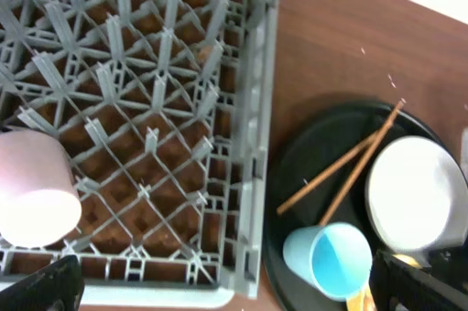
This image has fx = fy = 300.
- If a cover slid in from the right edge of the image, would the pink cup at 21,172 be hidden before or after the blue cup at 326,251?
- After
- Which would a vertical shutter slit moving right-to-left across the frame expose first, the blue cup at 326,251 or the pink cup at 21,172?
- The blue cup
